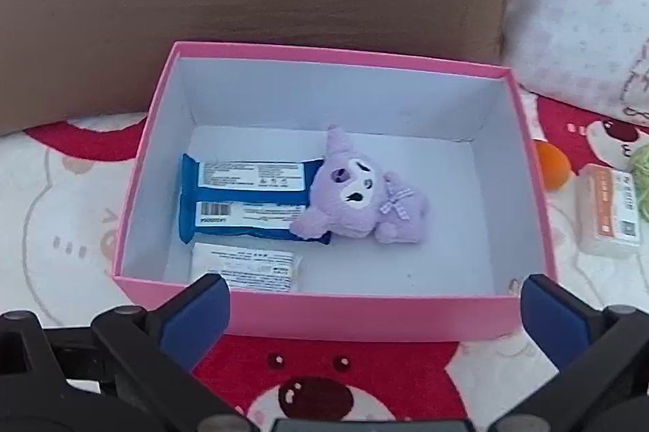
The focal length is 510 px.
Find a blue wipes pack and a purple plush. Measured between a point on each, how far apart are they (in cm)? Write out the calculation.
Blue wipes pack: pixel (230, 198), depth ≈ 40.7 cm
Purple plush: pixel (356, 198), depth ≈ 40.5 cm
Gap in the image plane ≈ 10.3 cm
Depth gap = 40.7 - 40.5 = 0.2 cm
Straight-line distance = √(gap in the image plane² + depth gap²) = √(10.3² + 0.2²) = 10.3 cm
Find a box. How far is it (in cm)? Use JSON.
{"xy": [442, 124], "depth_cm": 48.0}
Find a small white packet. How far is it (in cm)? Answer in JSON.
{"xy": [246, 269], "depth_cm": 37.7}
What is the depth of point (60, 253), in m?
0.378
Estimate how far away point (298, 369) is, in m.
0.357
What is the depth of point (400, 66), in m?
0.414
